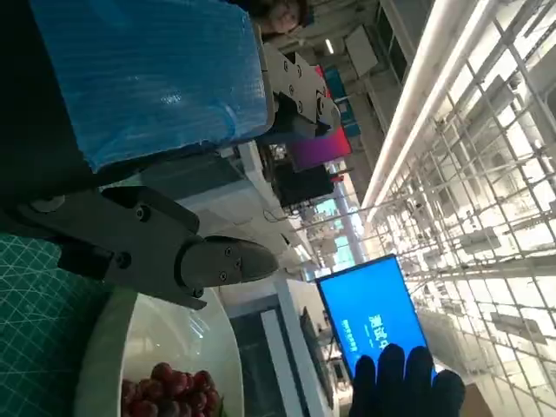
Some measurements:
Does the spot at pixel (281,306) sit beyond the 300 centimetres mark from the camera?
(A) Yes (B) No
(B) No
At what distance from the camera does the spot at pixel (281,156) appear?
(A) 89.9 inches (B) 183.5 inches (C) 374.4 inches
(A) 89.9 inches
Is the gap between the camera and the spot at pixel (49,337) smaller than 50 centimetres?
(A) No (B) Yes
(B) Yes
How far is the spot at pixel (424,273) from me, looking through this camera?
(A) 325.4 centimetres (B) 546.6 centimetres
(B) 546.6 centimetres
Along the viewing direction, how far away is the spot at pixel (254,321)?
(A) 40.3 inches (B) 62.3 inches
(B) 62.3 inches
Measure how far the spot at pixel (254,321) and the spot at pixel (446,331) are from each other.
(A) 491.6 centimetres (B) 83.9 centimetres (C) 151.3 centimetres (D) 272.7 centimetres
(A) 491.6 centimetres
